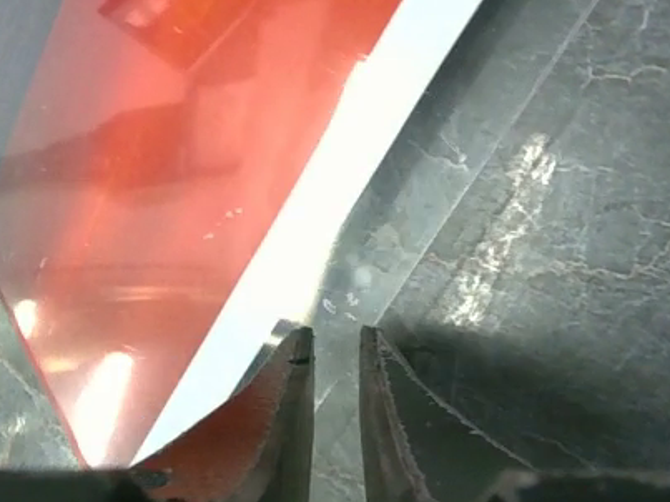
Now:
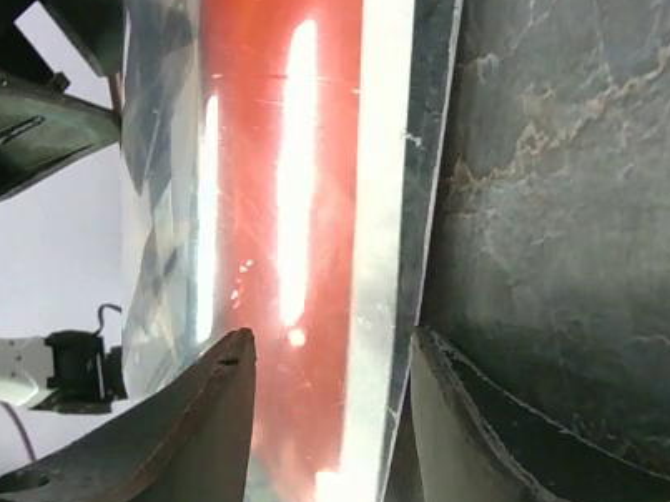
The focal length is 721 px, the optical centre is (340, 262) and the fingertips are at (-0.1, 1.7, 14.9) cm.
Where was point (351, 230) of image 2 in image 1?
[261, 238]
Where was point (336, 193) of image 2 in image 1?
[260, 202]
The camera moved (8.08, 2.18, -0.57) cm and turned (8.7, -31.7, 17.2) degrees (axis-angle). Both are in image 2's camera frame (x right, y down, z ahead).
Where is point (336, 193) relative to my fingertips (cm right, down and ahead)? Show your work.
Match in image 1: (260, 202)
Lens distortion: small
With the camera's turn undone = (260, 202) rotated by (-8.7, 31.7, -17.2) degrees = (677, 276)
Disparity in x = 677 - 336 = 341 px
Pixels from centre = 677 - 340 = 337 px
Depth = (focal length * move right - pixels from centre * move ahead) / disparity = (721 * 8.08 - 337 * (-0.57)) / 341 = (5825.68 - (-192.09)) / 341 = 6017.77 / 341 = 17.6 cm
Right of the camera = (x - centre x) * depth / focal length = (336 - 340) * 17.6 / 721 = -0.1 cm
Down from the camera = (y - centre y) * depth / focal length = (193 - 262) * 17.6 / 721 = -1.7 cm
From the fingertips = (right, down, depth) - fingertips = (-0.1, -1.7, 17.6) - (-0.1, 1.7, 14.9) = (0.0, -3.4, 2.7) cm
Between the fingers? no
